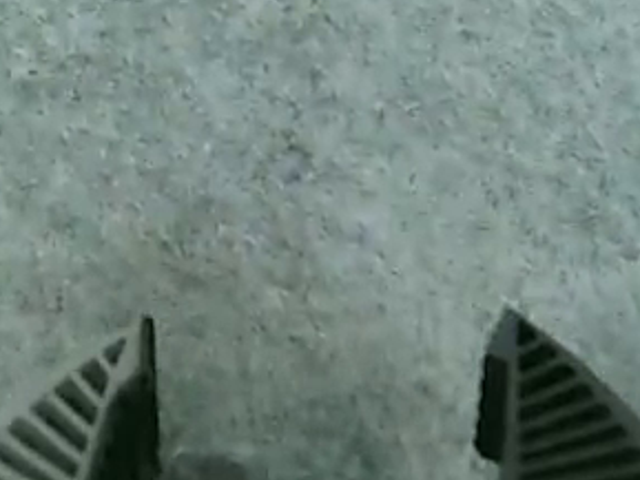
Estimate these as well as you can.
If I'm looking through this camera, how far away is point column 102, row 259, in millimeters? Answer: Roughly 202mm from the viewpoint.
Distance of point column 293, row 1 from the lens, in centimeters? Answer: Point column 293, row 1 sits about 26.3cm away.
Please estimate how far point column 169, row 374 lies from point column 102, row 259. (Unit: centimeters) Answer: Close to 2.7cm.
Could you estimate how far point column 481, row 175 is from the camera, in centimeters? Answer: About 26.8cm.
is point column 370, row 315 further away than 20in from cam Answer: Nope
